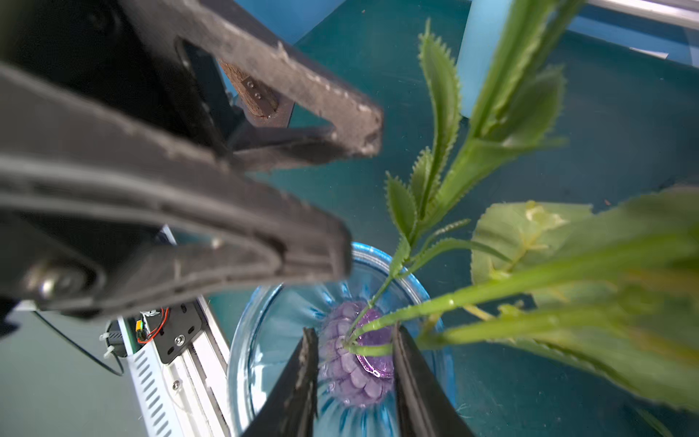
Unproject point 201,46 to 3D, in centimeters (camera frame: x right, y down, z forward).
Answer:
(-4.9, -5.0, 8.1)

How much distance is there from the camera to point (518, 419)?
250 mm

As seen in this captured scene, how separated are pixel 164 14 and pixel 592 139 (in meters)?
0.501

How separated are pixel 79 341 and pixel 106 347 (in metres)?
0.060

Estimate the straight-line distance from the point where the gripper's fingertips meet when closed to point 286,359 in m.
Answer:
0.066

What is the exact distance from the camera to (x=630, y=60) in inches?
15.65

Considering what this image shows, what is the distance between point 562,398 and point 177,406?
44.8 cm

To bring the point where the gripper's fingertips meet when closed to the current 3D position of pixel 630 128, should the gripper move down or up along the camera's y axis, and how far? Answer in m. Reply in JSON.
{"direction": "up", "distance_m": 0.156}

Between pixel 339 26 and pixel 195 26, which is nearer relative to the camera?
pixel 195 26

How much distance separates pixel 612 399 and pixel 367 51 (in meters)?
0.614

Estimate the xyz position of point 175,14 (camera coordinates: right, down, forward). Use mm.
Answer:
(-54, -55, 75)

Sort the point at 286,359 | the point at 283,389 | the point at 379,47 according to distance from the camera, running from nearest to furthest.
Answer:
the point at 283,389
the point at 286,359
the point at 379,47

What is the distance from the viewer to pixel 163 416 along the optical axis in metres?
0.315

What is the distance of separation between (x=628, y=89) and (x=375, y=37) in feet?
1.492

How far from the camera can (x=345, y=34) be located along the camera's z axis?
0.576 m

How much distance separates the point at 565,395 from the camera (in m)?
0.250

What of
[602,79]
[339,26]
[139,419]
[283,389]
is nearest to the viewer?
[283,389]

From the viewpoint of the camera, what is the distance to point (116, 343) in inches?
14.58

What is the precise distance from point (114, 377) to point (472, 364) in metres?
0.486

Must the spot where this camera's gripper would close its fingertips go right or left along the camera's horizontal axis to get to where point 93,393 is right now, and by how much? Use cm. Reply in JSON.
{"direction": "left", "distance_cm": 36.7}

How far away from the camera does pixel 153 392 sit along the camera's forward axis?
0.330m

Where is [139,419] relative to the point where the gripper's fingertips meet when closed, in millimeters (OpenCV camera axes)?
(-275, 209, 226)

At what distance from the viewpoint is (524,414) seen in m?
0.250

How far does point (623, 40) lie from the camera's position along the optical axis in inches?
15.53

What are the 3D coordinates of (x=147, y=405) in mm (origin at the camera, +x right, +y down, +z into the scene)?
(-267, 245, 325)

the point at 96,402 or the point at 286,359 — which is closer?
the point at 286,359

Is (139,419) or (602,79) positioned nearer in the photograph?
(139,419)
